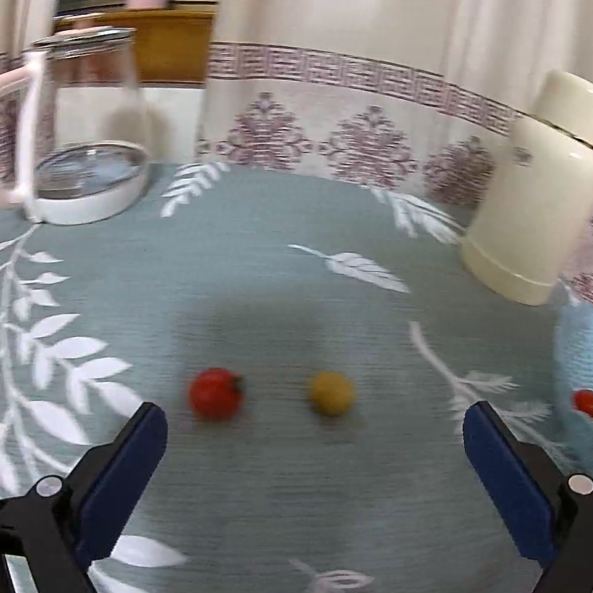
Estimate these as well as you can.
**Question:** Picture this frame reflected across its horizontal center line. On which side of the small yellow fruit at (x=331, y=391), right or left, does the small red fruit at (x=214, y=391) land?
A. left B. right
**Answer:** A

**Question:** In pixel coordinates, is x of the small yellow fruit at (x=331, y=391) minus x of the small red fruit at (x=214, y=391) negative or positive?
A. negative B. positive
**Answer:** B

**Question:** Reading the photo left to right like a line of English text, do you come to the red cherry tomato at (x=584, y=399) after or before the photo's centre?
A. after B. before
**Answer:** A

